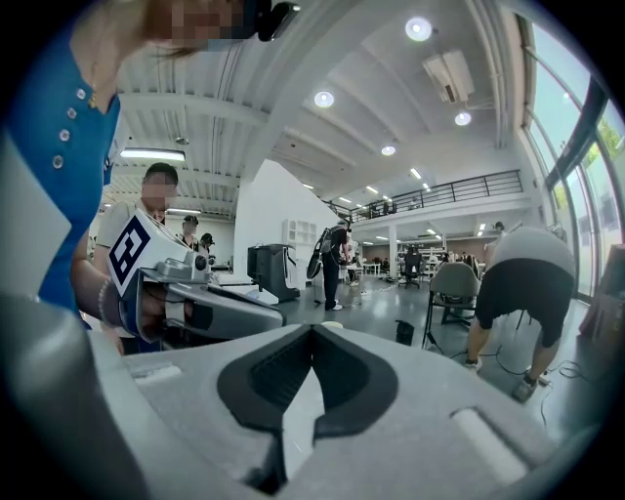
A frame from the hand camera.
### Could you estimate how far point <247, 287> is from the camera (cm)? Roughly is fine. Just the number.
157

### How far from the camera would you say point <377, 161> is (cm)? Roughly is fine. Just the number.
643

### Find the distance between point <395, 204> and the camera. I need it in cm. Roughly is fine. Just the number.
606

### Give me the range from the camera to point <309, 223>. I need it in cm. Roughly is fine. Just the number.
428

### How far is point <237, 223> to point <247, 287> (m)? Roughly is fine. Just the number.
1.57

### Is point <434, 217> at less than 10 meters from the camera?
Yes

